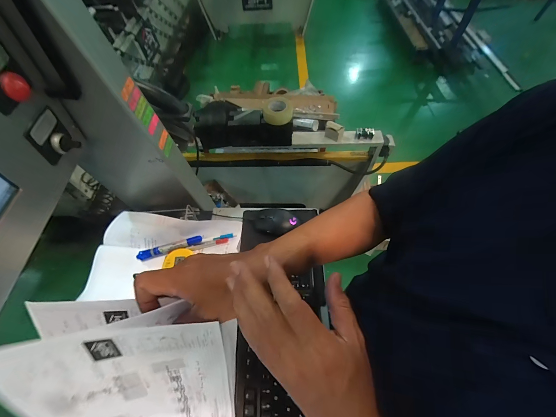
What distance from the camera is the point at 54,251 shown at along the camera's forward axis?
173.1 cm

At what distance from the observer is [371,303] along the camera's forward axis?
0.347 meters

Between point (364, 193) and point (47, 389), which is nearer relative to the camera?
point (47, 389)

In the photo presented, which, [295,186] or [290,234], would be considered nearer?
[290,234]

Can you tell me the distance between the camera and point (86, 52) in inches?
12.19

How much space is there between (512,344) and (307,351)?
14.0 centimetres

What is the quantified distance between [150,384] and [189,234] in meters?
0.303

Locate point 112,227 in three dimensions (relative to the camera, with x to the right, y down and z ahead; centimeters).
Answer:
(-37.3, 4.2, 54.7)

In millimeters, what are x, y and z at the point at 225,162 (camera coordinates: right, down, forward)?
(-294, -264, 1366)

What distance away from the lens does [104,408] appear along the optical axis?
11.51 inches

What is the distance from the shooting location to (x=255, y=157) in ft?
4.386

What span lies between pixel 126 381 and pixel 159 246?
0.289 meters

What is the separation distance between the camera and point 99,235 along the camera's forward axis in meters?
1.937

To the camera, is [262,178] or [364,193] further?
[262,178]

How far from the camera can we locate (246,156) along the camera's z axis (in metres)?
1.339

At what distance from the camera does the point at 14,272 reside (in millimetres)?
305

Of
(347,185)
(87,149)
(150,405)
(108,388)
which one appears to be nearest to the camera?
(108,388)

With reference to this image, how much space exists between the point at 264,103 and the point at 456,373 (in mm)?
1423

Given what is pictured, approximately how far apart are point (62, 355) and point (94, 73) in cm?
34.0

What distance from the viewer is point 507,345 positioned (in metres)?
0.164

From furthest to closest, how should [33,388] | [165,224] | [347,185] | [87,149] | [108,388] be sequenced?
[347,185]
[165,224]
[87,149]
[108,388]
[33,388]

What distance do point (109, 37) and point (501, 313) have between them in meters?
2.902

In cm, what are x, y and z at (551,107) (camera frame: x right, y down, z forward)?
(21.2, -7.9, 18.9)
